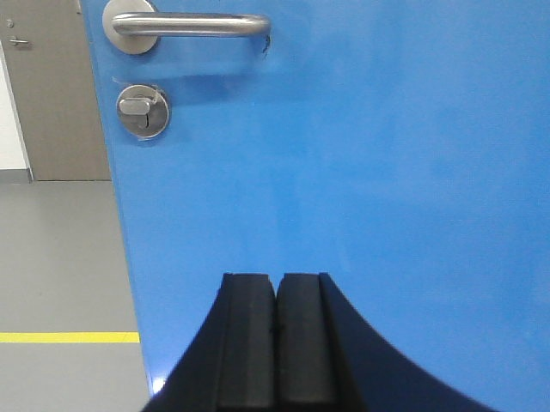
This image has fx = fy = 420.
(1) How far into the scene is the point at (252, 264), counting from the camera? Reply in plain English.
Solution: That's 48.9 centimetres.
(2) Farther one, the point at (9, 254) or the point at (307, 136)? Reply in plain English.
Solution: That's the point at (9, 254).
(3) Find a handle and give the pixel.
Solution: (186, 23)
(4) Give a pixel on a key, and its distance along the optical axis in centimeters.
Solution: I don't see the key anywhere in the frame.
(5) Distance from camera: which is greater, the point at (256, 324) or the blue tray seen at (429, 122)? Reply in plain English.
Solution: I'd need a view that shows the blue tray, and this one doesn't.
